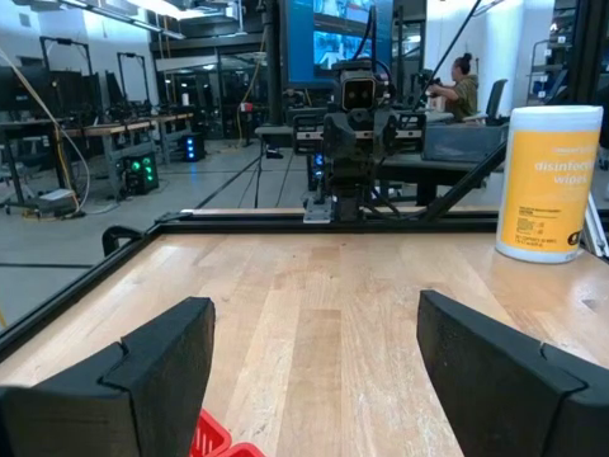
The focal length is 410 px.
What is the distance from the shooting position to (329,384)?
0.366 metres

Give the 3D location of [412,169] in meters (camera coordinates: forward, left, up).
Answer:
(1.088, -0.279, 0.153)

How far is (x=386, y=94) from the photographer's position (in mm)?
602

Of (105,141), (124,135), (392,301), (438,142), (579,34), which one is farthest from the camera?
(124,135)

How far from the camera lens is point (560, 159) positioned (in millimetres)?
557

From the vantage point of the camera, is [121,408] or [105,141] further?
[105,141]

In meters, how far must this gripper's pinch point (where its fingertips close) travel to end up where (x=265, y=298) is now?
0.421

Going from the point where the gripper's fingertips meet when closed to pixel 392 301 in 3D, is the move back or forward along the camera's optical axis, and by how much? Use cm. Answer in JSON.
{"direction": "forward", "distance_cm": 39.8}

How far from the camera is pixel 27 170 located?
435.6 centimetres

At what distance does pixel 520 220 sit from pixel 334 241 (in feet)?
0.916

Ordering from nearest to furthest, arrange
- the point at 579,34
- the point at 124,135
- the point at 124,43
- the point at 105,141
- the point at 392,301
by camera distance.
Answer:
1. the point at 392,301
2. the point at 579,34
3. the point at 105,141
4. the point at 124,135
5. the point at 124,43

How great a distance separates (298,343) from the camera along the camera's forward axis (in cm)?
42.8

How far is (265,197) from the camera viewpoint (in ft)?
12.892

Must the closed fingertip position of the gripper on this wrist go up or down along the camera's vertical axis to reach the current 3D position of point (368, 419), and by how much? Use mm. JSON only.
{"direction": "down", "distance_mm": 130}

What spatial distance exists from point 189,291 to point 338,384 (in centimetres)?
26.3

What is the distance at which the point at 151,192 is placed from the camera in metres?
4.688

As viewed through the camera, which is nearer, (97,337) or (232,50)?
(97,337)

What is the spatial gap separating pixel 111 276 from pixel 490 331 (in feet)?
2.009

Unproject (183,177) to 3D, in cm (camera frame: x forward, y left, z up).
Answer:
(521.7, 156.7, 66.2)

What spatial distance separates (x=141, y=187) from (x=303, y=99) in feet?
12.641

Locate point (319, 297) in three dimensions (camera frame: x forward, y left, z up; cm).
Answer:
(52.2, -1.8, -8.8)

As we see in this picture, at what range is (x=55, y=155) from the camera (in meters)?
4.136

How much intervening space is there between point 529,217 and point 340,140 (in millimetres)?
287

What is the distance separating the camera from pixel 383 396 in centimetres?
35.0

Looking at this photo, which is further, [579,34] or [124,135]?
[124,135]

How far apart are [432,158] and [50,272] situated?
8.751 ft

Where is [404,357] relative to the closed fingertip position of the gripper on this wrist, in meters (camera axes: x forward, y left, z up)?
(0.292, -0.093, -0.104)
